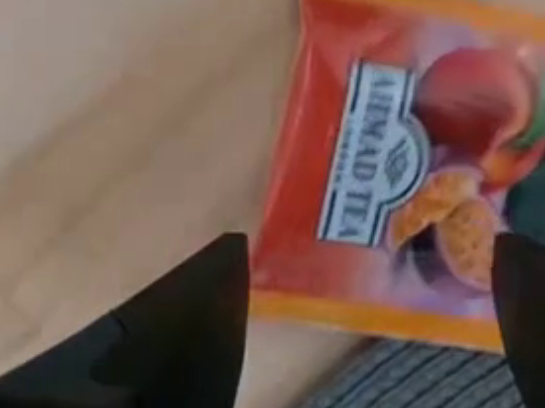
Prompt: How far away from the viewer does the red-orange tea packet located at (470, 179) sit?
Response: Close to 119 millimeters.

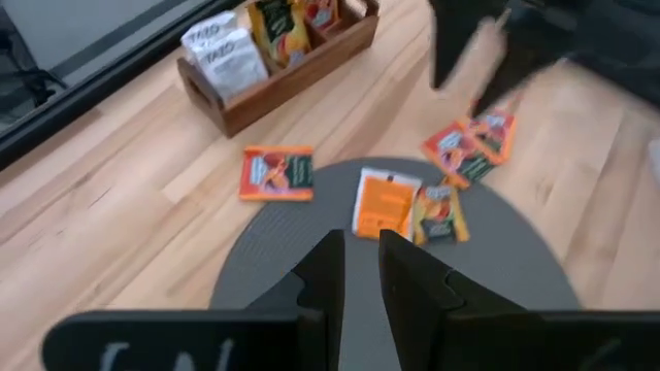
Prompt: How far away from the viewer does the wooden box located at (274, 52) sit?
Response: Close to 372 millimeters.

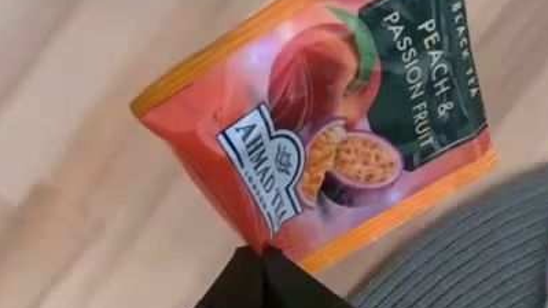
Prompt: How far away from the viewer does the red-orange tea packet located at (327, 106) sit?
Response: Close to 102 millimeters.

